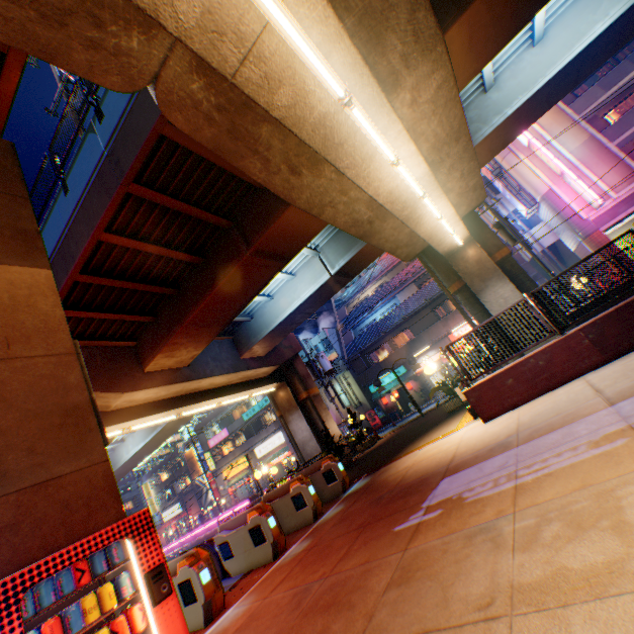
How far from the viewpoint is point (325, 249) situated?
49.5 feet

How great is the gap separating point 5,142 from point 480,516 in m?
9.50

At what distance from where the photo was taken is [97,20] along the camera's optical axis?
13.5 ft

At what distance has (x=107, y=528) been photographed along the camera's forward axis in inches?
113

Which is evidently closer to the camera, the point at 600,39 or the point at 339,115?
the point at 339,115

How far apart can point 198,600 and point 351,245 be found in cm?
1245

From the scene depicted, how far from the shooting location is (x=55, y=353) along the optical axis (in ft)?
13.8

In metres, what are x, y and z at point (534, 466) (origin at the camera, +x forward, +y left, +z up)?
(4.43, -2.97, -2.04)

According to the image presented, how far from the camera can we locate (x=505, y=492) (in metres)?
4.20

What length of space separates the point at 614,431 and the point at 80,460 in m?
6.49

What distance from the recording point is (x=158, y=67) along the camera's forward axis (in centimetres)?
508

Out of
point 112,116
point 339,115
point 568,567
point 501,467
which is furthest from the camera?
point 112,116

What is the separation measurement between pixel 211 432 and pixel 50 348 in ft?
154

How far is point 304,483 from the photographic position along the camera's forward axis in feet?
30.3

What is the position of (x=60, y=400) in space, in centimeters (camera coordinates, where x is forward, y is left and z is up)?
(393, 312, -102)

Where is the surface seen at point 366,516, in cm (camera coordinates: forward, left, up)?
(669, -102, -411)

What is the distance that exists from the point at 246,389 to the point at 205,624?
1309 cm

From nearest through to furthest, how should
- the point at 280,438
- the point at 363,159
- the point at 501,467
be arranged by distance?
1. the point at 501,467
2. the point at 363,159
3. the point at 280,438

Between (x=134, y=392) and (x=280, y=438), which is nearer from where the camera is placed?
(x=134, y=392)

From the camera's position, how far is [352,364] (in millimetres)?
33078

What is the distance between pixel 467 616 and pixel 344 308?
35.4 m

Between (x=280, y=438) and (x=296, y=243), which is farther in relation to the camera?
(x=280, y=438)

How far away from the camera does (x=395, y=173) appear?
8027 millimetres
